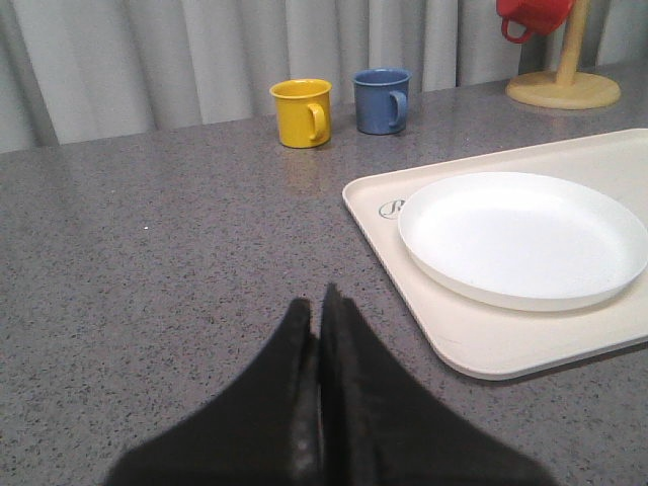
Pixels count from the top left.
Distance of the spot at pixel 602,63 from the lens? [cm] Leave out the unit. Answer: 85.1
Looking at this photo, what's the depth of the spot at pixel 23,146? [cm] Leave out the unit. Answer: 69.7
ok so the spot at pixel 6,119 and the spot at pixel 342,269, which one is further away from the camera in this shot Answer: spot at pixel 6,119
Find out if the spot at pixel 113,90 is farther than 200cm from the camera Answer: no
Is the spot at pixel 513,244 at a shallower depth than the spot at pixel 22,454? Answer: no
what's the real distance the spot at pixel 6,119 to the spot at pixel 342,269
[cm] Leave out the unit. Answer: 55.0
